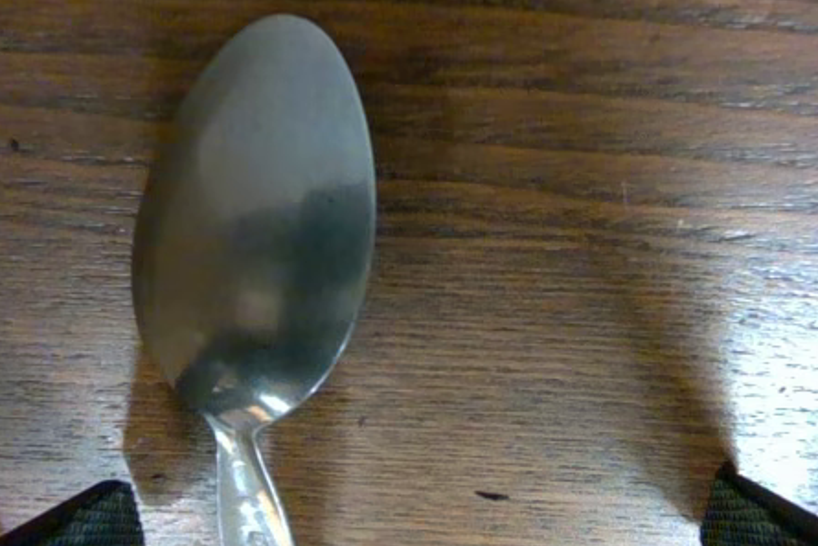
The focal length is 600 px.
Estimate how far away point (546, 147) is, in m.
0.070
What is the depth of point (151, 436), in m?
0.094
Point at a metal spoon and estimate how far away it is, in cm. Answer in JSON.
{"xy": [254, 230], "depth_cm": 6.9}
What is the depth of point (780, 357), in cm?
8.3
